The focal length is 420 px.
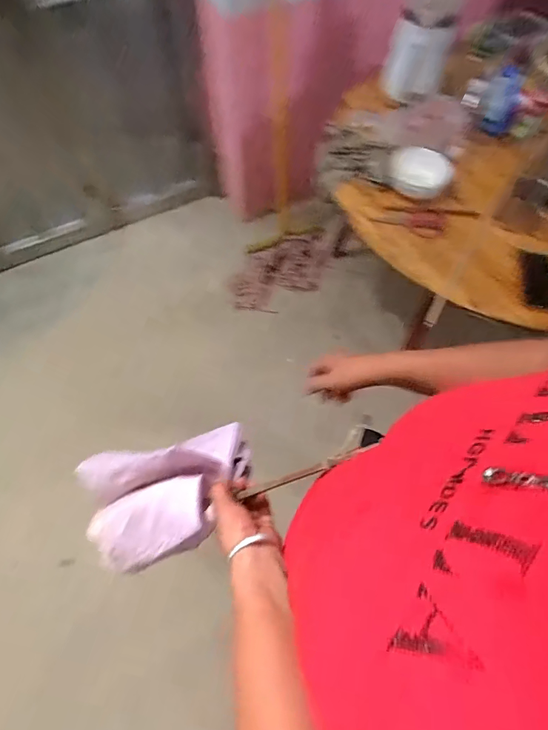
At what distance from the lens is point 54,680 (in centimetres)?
130.6

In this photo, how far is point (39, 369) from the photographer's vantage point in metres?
1.437

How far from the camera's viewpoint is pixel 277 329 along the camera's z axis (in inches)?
65.97

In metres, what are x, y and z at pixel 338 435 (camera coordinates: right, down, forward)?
(0.235, 0.256, 1.524)

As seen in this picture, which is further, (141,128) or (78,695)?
(141,128)

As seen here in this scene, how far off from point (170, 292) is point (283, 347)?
2.367ft

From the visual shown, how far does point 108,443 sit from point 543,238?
1473mm

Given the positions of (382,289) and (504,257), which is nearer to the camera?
(504,257)

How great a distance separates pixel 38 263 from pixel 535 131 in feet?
5.856

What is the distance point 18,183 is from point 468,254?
1.701m

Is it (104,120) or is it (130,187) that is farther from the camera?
(130,187)

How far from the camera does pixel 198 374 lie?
4.858ft

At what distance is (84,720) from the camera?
125.3 cm

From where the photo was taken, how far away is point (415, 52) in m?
1.280

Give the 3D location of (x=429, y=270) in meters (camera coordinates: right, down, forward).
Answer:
(0.380, -0.230, 1.026)

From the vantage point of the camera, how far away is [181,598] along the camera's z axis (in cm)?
143.2

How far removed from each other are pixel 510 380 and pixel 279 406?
122.5cm

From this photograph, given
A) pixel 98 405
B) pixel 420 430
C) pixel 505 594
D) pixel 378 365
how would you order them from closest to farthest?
pixel 505 594
pixel 420 430
pixel 378 365
pixel 98 405

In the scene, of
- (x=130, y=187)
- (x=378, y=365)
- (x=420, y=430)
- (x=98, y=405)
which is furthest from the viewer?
(x=130, y=187)

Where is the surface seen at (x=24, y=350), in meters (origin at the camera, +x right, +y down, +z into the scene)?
(-0.850, -0.049, 1.433)

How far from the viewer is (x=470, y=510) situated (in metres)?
0.213

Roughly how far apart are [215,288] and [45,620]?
4.849 ft

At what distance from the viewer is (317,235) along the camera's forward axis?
1.821 metres
